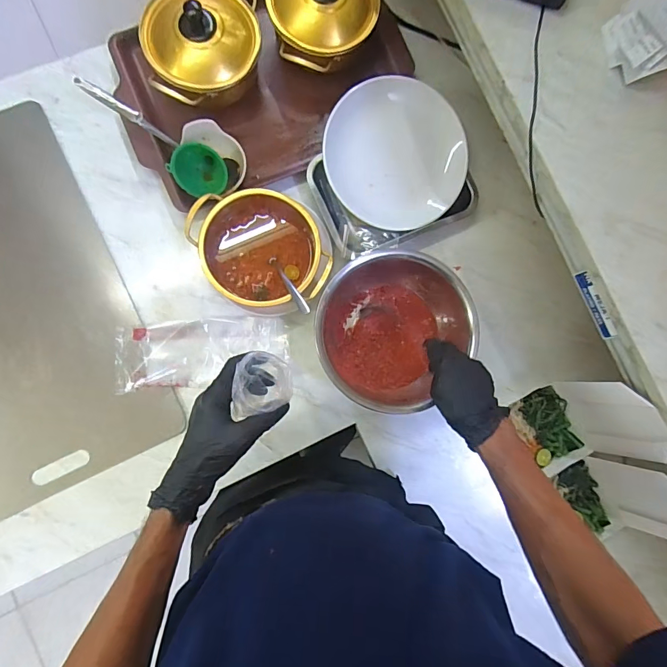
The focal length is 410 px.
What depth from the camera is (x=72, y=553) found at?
2.006ft

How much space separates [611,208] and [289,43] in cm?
53.1

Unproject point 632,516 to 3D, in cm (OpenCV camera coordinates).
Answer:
(44.9, 27.4, 61.3)

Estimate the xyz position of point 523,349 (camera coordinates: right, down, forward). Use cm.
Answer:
(33.1, 2.8, 71.2)

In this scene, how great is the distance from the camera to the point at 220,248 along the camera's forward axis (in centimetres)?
64.2

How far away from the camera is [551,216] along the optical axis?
547mm

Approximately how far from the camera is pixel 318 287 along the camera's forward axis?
0.595 m

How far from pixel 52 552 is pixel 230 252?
518 mm

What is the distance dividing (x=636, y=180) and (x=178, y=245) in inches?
25.77

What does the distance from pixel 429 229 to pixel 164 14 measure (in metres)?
0.518

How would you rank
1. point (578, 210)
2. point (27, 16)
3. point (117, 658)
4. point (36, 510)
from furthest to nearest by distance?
point (27, 16) → point (36, 510) → point (578, 210) → point (117, 658)

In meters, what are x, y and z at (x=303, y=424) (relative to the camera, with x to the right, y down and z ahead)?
(-0.049, 0.147, 0.662)

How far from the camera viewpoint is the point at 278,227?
26.26 inches

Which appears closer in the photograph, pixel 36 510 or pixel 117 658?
pixel 117 658

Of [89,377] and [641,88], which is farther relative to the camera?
[89,377]

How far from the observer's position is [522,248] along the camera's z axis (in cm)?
71.4

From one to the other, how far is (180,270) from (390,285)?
34.6cm

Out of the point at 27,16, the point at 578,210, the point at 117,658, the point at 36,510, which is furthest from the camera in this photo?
the point at 27,16

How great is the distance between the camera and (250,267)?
2.129ft

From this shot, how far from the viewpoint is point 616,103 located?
52.4cm

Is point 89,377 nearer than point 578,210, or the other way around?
point 578,210

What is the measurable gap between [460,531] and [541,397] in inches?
10.33

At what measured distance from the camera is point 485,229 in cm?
71.0
